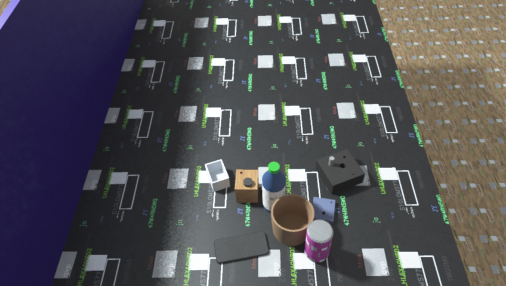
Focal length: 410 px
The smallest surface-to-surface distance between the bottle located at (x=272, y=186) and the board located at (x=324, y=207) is 81 mm.
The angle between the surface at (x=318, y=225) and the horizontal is 0°.
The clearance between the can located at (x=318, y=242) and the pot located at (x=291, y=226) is 5 mm.
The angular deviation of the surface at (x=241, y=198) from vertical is 0°.
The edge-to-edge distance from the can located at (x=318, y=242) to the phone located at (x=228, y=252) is 97 mm.
